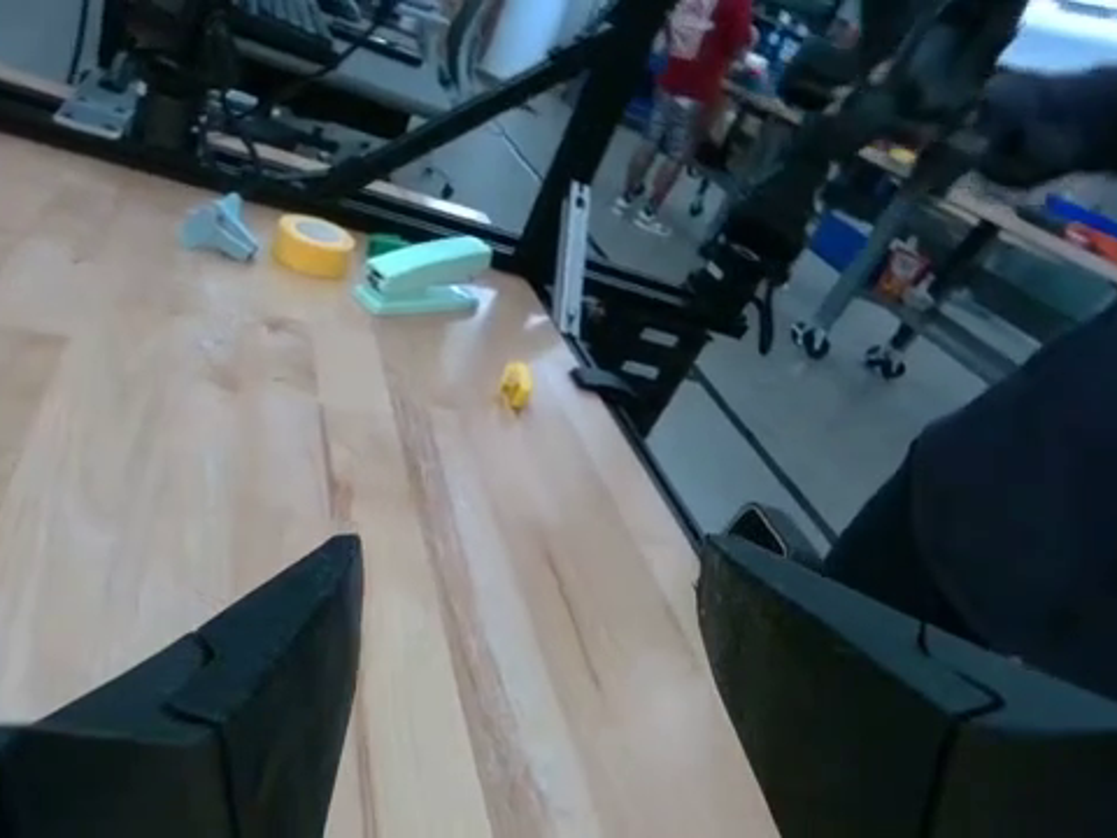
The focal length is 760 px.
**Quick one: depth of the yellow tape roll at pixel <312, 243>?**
About 58.1 cm

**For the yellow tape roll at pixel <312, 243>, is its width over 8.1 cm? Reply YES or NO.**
NO

